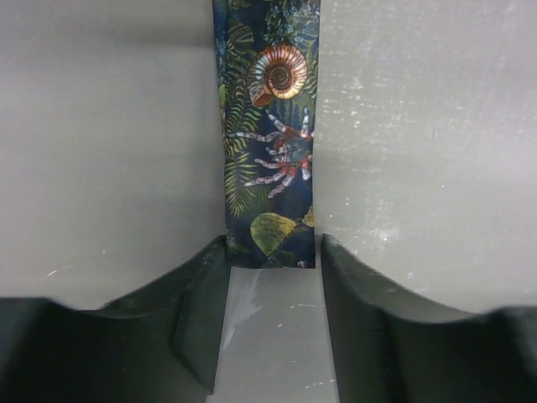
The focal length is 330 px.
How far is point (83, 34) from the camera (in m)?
0.126
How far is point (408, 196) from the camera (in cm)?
14.8
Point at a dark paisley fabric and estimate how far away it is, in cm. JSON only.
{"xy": [265, 38], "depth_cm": 11.3}
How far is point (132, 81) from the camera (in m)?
0.131
